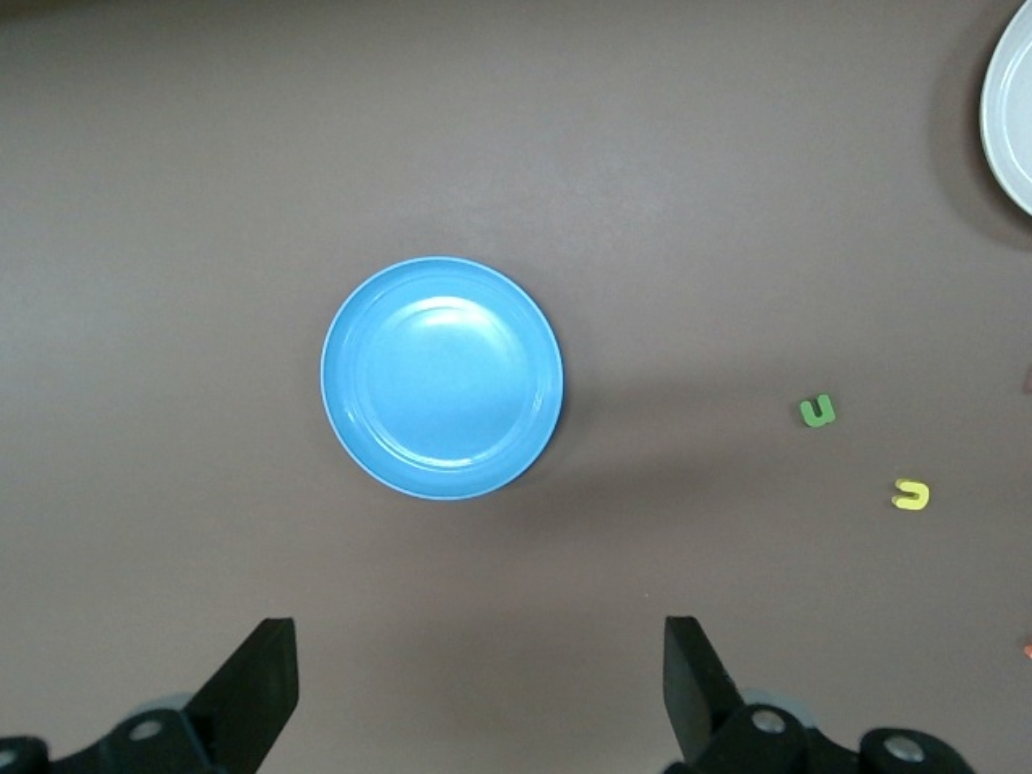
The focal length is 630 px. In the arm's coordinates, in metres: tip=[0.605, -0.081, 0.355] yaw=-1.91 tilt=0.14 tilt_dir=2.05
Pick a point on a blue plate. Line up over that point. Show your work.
Blue plate: at (442, 363)
Spot straight below the gripper: (551, 387)
Error right in the picture ≈ -0.090 m
Error up in the picture ≈ 0.018 m
Picture right, in the arm's axes = (cos(yaw), sin(yaw)) = (cos(-1.91), sin(-1.91)) = (-0.333, -0.943)
Picture up, in the arm's axes = (-sin(yaw), cos(yaw)) = (0.943, -0.333)
Move = error right × picture right + error up × picture up = -0.090 × (-0.333, -0.943) + 0.018 × (0.943, -0.333) = (0.047, 0.079) m
New position = tip + move = (0.605, -0.081) + (0.047, 0.079) = (0.652, -0.002) m
Distance to move = √(0.047² + 0.079²) = 0.092 m
Lined up before moving (within 0.02 m)? 0.092 ≥ 0.02, so no
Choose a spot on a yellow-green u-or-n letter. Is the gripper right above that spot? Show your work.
Yellow-green u-or-n letter: at (815, 418)
Spot straight below the gripper: (551, 387)
Error right in the picture ≈ 0.213 m
Error up in the picture ≈ -0.027 m
Picture right, in the arm's axes = (cos(yaw), sin(yaw)) = (cos(-1.91), sin(-1.91)) = (-0.333, -0.943)
Picture up, in the arm's axes = (-sin(yaw), cos(yaw)) = (0.943, -0.333)
Move = error right × picture right + error up × picture up = 0.213 × (-0.333, -0.943) + (-0.027) × (0.943, -0.333) = (-0.096, -0.192) m
New position = tip + move = (0.605, -0.081) + (-0.096, -0.192) = (0.509, -0.273) m
Distance to move = √((-0.096)² + (-0.192)²) = 0.215 m
Lined up (within 0.02 m)? 0.215 ≥ 0.02, so no
